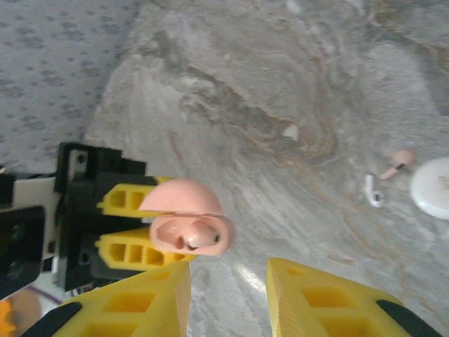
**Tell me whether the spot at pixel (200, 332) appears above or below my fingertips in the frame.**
below

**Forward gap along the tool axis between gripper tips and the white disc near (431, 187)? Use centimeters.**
11.7 cm

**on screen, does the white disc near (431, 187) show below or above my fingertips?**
above

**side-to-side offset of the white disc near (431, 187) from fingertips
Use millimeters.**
161 mm to the right

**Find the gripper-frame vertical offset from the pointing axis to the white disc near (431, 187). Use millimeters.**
32 mm down

